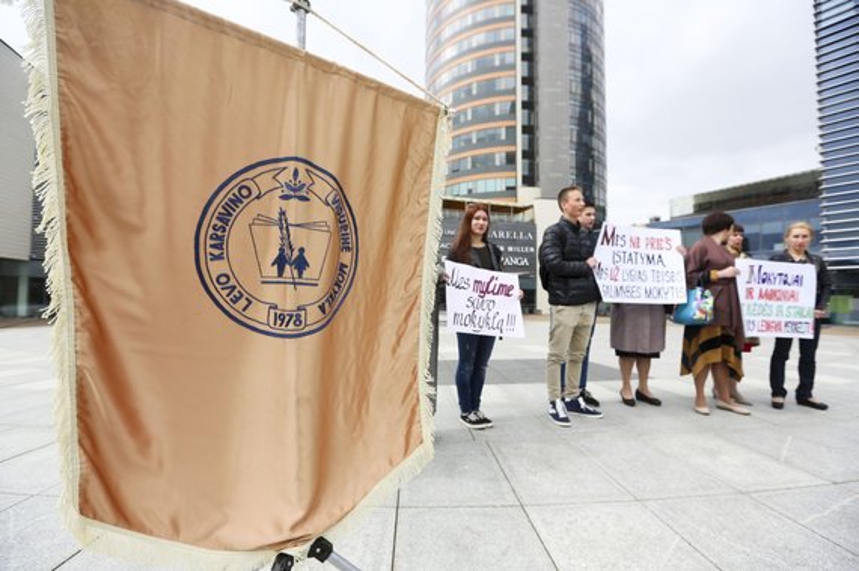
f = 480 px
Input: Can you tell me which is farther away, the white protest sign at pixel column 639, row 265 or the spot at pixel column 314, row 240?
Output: The white protest sign at pixel column 639, row 265.
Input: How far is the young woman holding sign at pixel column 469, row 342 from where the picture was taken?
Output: Approximately 3.43 m.
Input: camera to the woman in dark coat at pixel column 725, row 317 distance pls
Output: Approximately 3.82 m.
